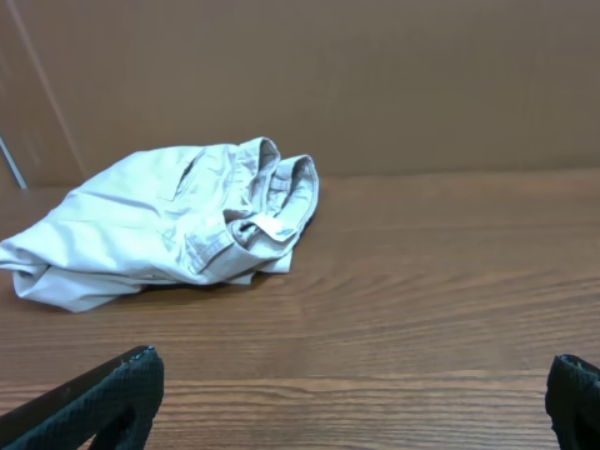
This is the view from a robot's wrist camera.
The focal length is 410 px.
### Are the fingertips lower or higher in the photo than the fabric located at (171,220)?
lower

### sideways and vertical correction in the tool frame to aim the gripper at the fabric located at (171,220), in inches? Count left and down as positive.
7.6, 4.2

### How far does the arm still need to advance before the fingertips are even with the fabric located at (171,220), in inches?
12.1

